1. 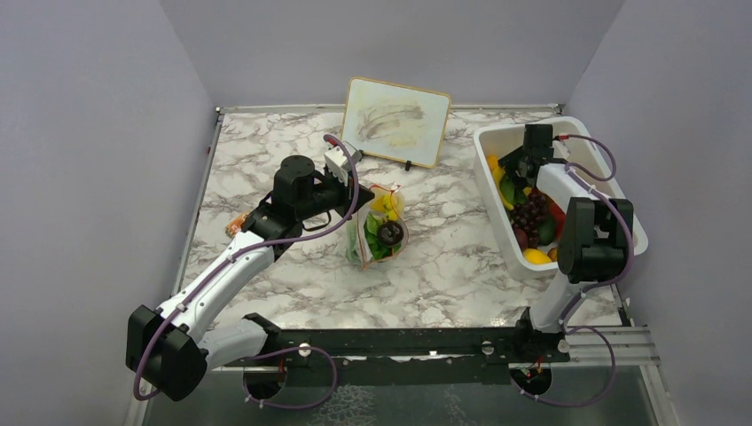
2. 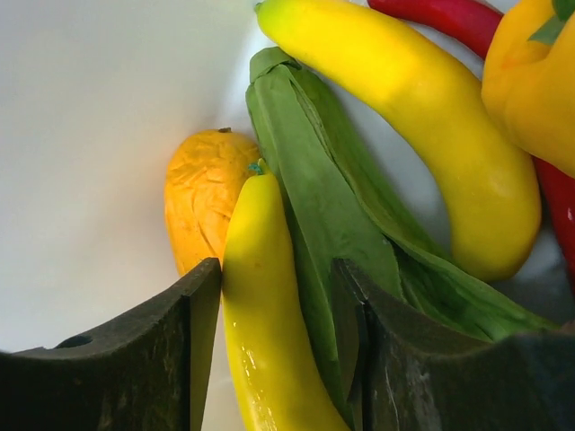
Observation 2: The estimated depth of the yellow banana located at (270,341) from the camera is 14.2 centimeters.
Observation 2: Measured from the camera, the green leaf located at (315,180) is 15.4 centimeters away.
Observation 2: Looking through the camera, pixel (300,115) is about 15.9 centimeters away.
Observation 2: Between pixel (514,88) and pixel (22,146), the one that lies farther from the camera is pixel (22,146).
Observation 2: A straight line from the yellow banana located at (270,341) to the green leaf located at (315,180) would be 6.4 centimeters long.
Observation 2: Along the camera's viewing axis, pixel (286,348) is 14.4 centimeters out.
